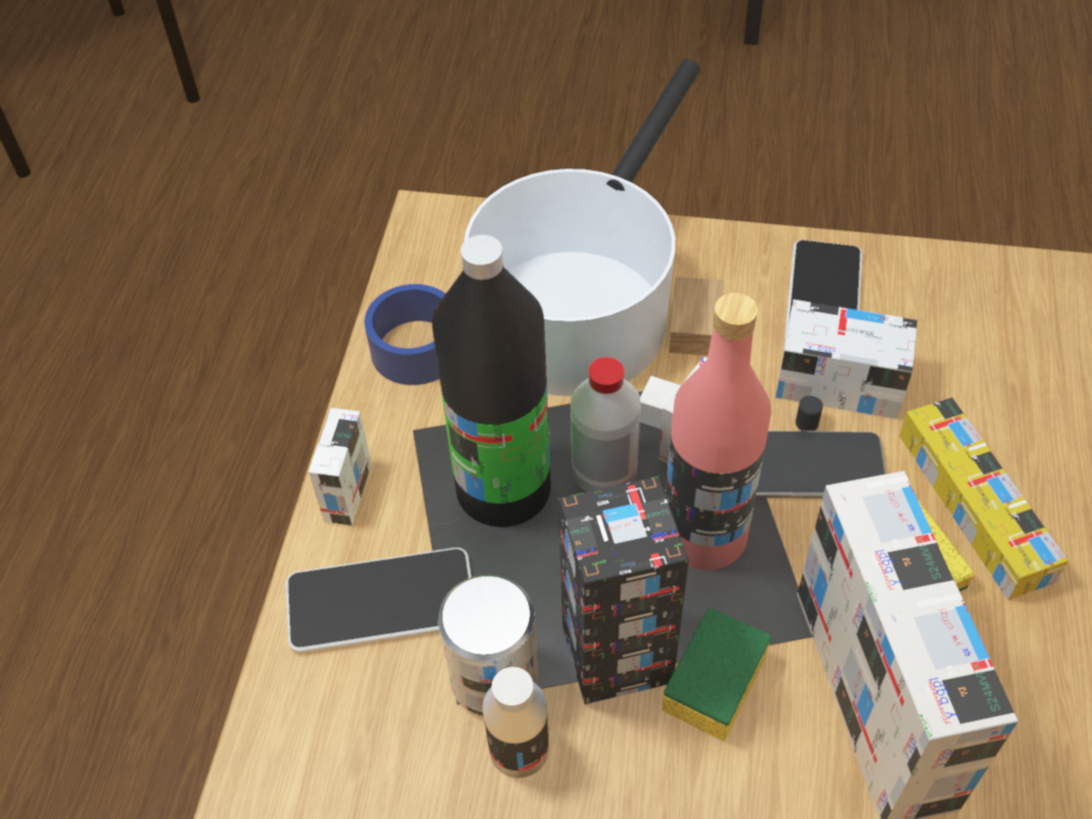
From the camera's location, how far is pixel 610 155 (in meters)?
2.58

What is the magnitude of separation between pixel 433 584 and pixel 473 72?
6.090 ft

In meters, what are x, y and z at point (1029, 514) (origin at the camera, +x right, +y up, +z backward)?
(0.418, -0.091, -1.104)

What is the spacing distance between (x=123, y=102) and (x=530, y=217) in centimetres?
172.3

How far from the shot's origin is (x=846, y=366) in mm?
1175

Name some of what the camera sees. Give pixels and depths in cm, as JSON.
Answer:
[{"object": "bottle", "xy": [604, 428], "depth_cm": 109.0}]

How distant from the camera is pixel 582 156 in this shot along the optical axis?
257.6 cm

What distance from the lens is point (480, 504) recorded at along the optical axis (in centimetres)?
113.0

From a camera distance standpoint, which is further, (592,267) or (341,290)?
(341,290)

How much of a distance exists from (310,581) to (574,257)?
45.7 cm

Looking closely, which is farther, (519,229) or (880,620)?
(519,229)

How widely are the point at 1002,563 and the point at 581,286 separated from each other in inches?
19.58

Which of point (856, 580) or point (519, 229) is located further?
point (519, 229)

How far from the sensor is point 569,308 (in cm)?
130.7

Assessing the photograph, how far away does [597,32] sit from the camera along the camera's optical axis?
2819mm

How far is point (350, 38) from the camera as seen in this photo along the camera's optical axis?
282.7 centimetres

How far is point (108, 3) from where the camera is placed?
2.93 metres

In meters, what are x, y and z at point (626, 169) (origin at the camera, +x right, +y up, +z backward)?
(0.080, 0.238, -1.267)
